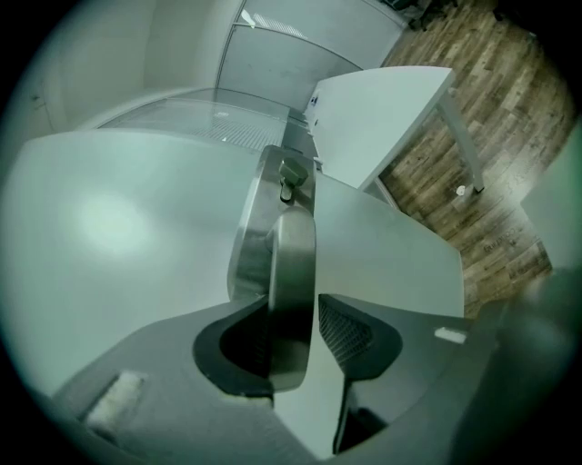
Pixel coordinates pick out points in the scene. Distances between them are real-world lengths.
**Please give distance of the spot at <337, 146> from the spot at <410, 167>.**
Best guess: 75.5 cm.

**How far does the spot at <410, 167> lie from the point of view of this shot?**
Somewhere near 82.5 cm.

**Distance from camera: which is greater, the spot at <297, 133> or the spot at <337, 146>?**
It's the spot at <297, 133>.

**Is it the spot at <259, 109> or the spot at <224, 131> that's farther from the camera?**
The spot at <259, 109> is more distant.

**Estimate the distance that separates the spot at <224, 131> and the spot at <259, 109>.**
About 82.0 cm, straight-line.

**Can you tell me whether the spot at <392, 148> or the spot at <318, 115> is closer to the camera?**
Looks like the spot at <392, 148>.

